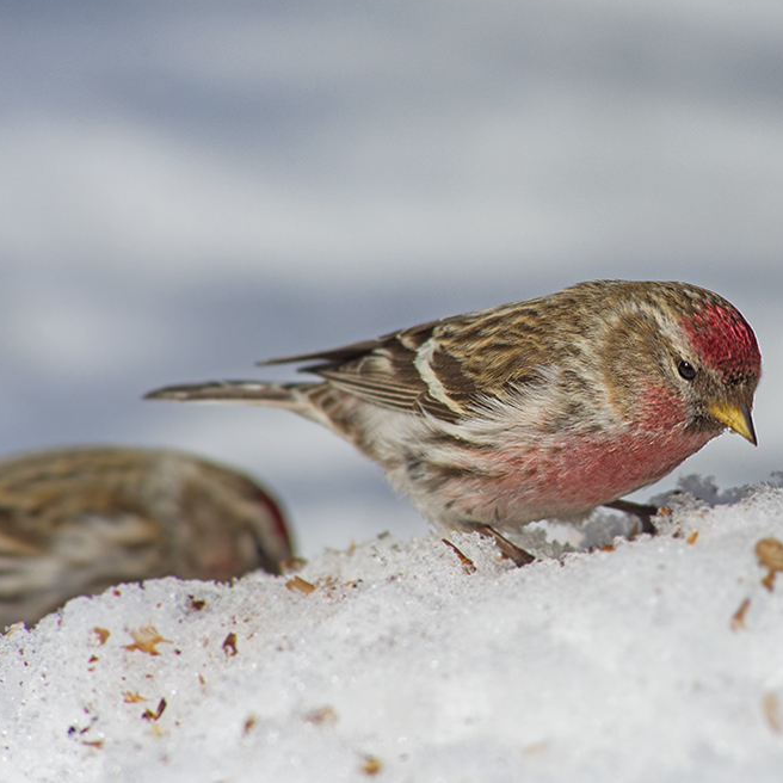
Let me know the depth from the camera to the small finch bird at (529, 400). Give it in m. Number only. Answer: 0.301
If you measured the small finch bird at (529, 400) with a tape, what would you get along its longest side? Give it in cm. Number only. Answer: 11.9
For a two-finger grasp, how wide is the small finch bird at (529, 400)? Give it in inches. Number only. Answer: 1.9
